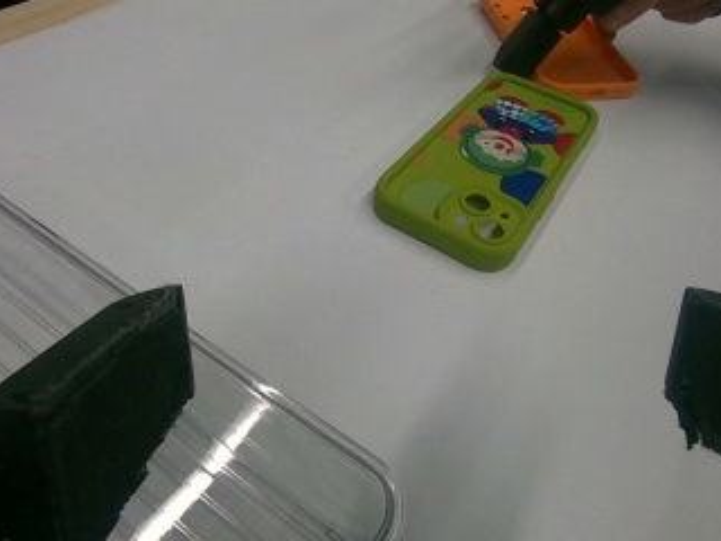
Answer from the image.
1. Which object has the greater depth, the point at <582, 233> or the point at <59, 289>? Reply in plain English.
It would be the point at <582, 233>.
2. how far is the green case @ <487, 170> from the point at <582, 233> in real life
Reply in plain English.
roughly 0.057 m
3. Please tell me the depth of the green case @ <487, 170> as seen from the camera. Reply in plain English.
Roughly 0.248 m from the viewpoint.
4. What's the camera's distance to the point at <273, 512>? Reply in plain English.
Roughly 0.154 m.
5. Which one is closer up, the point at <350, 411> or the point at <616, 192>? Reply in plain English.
The point at <350, 411>, by the look of it.
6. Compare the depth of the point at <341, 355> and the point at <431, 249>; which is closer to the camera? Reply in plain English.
Looks like the point at <341, 355>.
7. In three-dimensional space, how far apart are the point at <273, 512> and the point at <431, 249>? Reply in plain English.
Approximately 0.128 m.
